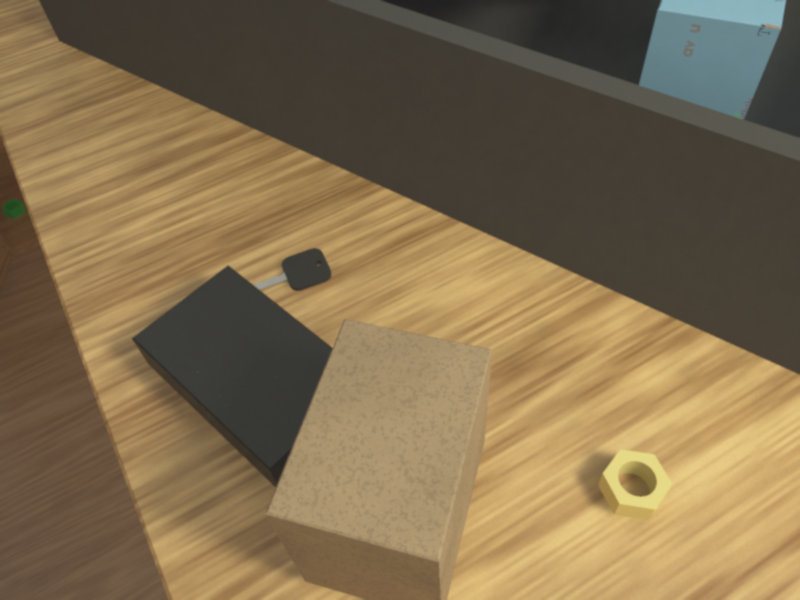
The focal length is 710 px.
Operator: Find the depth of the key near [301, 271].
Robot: 40.8 cm
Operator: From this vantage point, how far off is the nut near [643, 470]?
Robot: 32.0 cm
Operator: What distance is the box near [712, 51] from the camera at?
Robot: 38.2 cm
